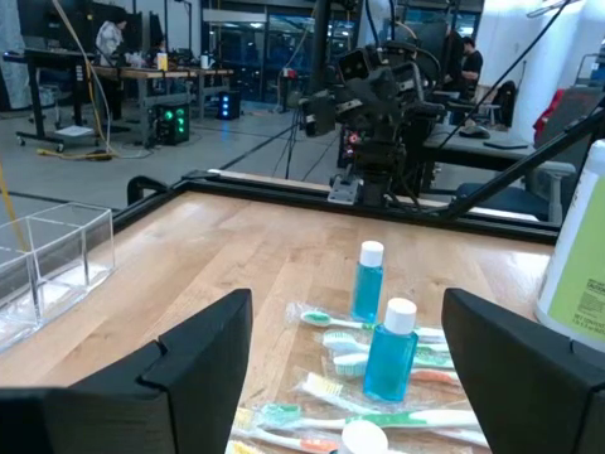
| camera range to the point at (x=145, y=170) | 12.2 feet |
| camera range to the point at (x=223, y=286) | 1.6 feet |
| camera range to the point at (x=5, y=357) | 1.1 feet |
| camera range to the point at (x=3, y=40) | 13.5 feet |
